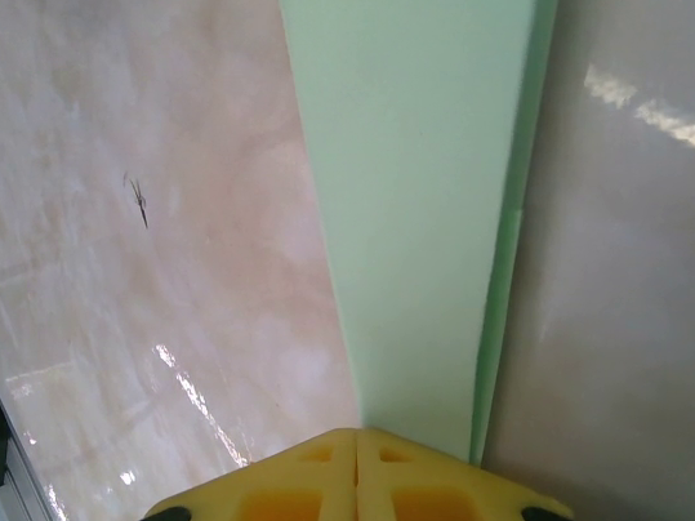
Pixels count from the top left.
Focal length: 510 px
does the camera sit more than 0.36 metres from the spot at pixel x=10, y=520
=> no
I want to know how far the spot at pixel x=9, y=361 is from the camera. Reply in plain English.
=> It's roughly 0.239 metres from the lens.
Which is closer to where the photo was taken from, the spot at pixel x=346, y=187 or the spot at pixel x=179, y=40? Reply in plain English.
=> The spot at pixel x=346, y=187, it seems.
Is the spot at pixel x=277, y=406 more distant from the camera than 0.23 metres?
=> no
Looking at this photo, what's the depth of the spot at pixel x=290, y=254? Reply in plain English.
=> Somewhere near 0.100 metres.
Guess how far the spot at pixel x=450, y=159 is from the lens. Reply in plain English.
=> Maybe 0.075 metres.
